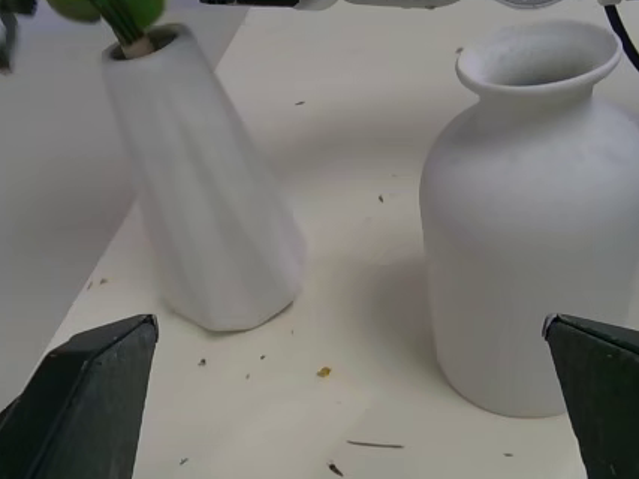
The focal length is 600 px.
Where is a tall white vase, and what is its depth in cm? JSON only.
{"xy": [225, 237], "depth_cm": 28.2}
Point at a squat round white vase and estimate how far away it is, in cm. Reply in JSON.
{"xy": [537, 184], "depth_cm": 17.7}
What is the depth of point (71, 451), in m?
0.067
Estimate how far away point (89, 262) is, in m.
0.383
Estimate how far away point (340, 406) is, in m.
0.264
